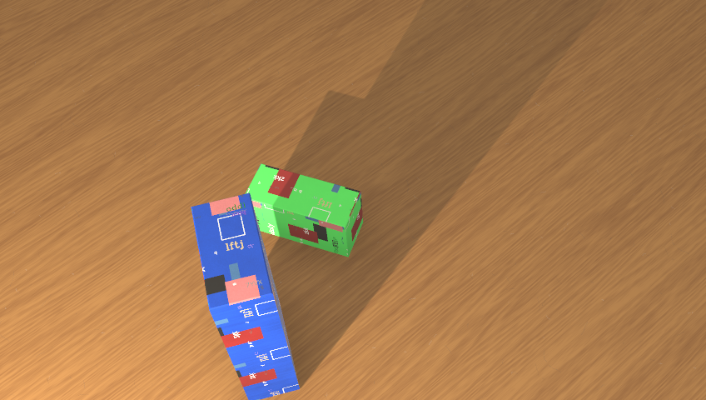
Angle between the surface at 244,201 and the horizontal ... 0°
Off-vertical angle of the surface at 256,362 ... 0°
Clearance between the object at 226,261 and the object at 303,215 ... 2.3 in
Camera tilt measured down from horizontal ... 56°
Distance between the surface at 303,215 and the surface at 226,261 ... 6.3 in
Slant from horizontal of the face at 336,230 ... 90°
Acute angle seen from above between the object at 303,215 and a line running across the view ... 20°
